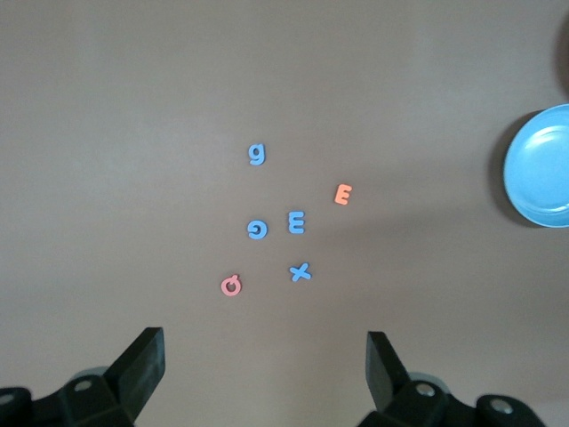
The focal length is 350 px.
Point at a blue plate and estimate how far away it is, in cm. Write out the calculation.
Location: (536, 166)
Opposite edges: (536, 116), (536, 222)
Span in pixels = 222 - 116 = 106 px
True span ~ 17.3 cm
Depth = focal length * true span / span in pixels = 350 * 17.3 / 106 = 57.1 cm
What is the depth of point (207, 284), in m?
0.595
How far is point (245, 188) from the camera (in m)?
0.571
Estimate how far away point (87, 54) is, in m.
0.535
